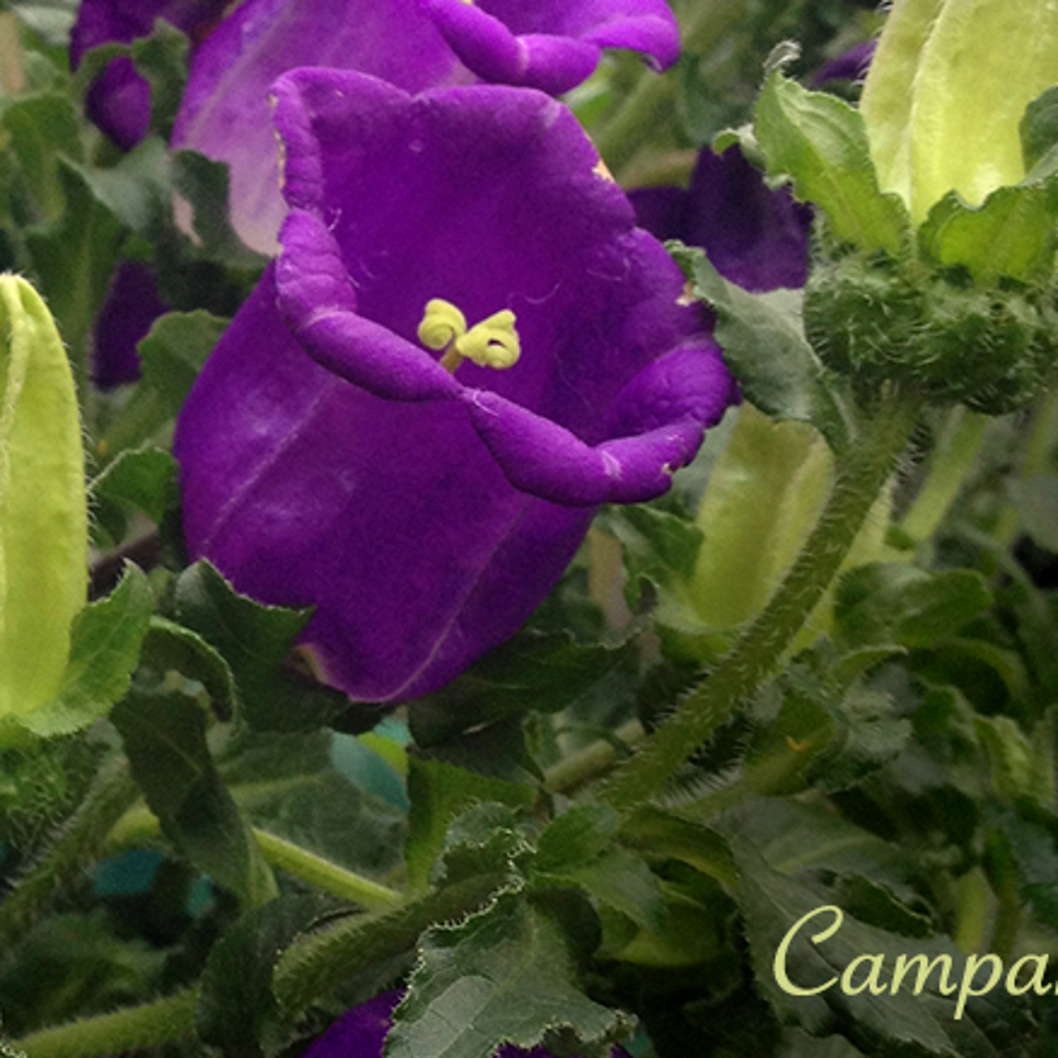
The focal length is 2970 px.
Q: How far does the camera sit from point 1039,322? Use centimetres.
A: 19 cm
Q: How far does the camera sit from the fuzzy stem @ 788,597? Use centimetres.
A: 20 cm
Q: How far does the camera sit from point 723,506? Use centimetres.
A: 22 cm
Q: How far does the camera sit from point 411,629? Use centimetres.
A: 20 cm
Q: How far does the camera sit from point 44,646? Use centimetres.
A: 19 cm
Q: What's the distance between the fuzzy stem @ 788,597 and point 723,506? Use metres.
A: 0.02 m
